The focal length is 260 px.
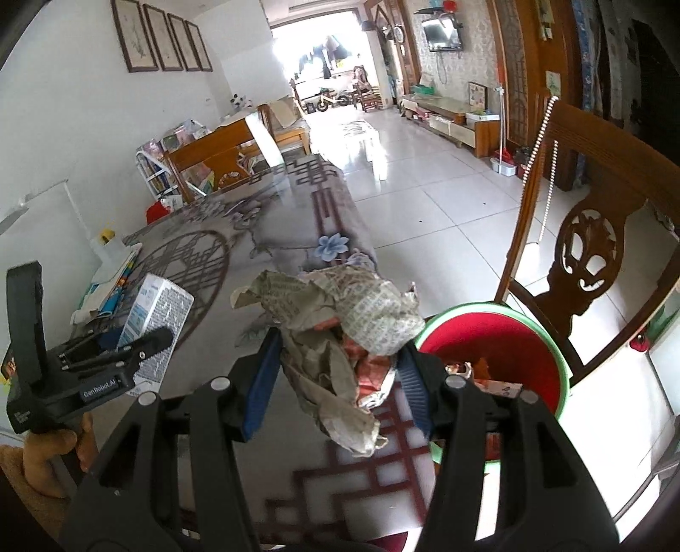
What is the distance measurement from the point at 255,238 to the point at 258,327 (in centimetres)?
22.2

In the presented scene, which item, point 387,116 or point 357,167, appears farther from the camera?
point 387,116

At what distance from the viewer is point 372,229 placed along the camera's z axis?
5.449ft

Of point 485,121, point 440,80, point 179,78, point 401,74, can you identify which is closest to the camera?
point 179,78

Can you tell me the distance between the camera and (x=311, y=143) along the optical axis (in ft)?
6.574

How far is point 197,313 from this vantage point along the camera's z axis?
15.09 inches

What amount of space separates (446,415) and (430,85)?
397.8 centimetres

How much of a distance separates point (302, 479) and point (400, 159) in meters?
2.605

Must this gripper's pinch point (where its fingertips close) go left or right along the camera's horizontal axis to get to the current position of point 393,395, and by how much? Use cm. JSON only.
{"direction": "right", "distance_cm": 5.2}

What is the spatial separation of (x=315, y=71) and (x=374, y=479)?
5437 mm

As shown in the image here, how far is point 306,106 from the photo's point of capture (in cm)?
446.0

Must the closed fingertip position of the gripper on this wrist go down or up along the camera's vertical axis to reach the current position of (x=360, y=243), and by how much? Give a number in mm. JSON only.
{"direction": "up", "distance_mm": 73}

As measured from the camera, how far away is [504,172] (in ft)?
5.730

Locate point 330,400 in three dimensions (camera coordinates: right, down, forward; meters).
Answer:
(-0.003, 0.051, 0.090)

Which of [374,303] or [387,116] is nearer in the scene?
[374,303]

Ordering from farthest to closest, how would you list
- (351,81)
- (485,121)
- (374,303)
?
1. (351,81)
2. (485,121)
3. (374,303)

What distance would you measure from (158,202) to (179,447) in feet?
4.054

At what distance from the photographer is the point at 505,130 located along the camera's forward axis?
169.9 cm

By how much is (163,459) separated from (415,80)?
170.27 inches

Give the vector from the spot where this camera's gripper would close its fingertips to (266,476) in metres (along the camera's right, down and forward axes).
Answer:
(-0.072, 0.170, 0.059)

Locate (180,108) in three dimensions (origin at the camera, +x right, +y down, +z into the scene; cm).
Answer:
(-122.2, -123.0, 148.5)

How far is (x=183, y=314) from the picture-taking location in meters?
0.198

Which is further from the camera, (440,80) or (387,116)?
(387,116)

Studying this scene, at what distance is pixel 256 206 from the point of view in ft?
1.996

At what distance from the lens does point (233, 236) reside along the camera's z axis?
527mm

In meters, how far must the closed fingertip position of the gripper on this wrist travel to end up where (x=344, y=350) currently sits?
0.031

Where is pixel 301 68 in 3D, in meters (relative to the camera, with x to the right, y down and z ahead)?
(-0.690, -3.702, 3.831)
